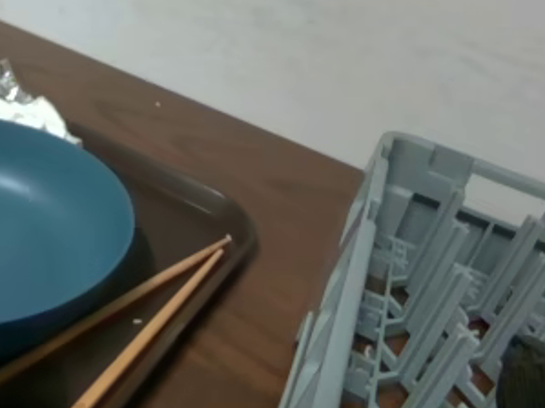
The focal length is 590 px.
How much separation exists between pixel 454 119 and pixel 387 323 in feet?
0.89

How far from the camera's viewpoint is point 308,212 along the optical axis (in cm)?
52.9

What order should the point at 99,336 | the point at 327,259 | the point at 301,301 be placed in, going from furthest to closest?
1. the point at 327,259
2. the point at 301,301
3. the point at 99,336

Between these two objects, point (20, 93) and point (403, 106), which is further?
point (403, 106)

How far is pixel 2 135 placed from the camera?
1.281 ft

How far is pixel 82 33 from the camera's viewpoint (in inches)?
26.57

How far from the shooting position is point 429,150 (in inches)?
18.29

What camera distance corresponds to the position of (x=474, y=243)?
48.6 cm

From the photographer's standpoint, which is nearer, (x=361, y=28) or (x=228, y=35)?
(x=361, y=28)

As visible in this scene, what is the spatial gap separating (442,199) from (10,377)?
0.34 m

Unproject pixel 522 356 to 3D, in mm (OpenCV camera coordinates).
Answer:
(34, 21, 88)

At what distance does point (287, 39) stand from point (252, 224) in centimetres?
23.9

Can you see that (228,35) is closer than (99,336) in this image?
No

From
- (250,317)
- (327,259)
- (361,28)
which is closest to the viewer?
(250,317)

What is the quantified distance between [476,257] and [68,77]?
44.0cm

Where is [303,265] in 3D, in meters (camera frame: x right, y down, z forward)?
(0.022, 0.046, 0.457)

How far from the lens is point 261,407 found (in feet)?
1.08

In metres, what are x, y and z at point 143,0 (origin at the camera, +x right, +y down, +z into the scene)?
(-0.145, -0.227, 0.638)

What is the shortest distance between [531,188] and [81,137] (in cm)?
35.9

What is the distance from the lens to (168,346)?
0.34 meters

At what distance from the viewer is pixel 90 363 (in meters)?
0.31

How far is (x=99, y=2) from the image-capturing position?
653mm

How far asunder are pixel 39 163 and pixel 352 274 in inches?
9.30
